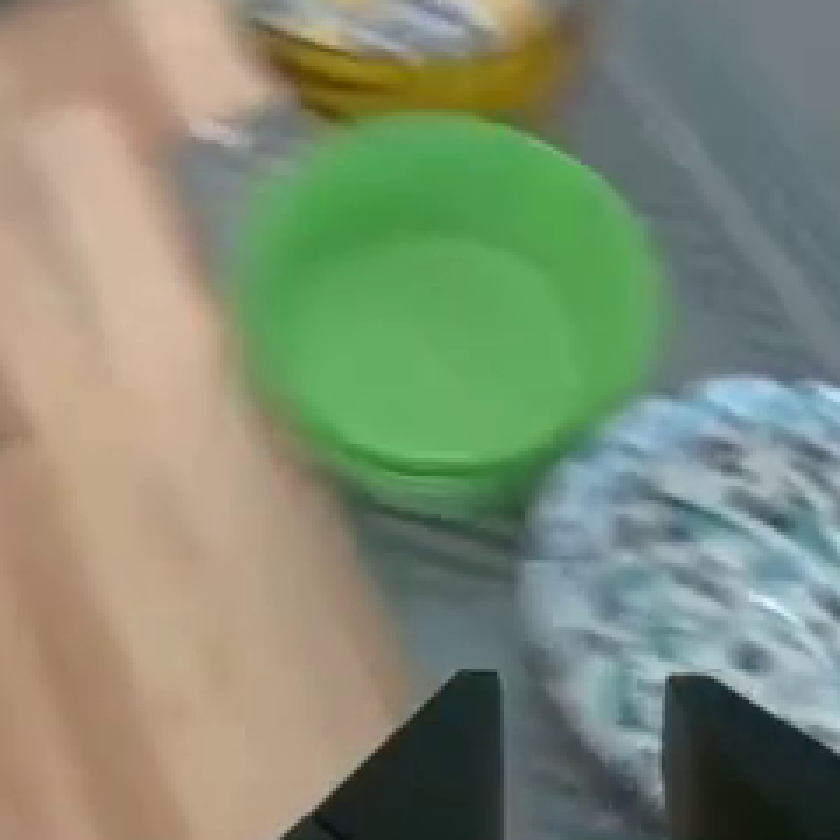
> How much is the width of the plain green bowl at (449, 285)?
11.9 cm
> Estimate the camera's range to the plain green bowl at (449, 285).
35.6 cm
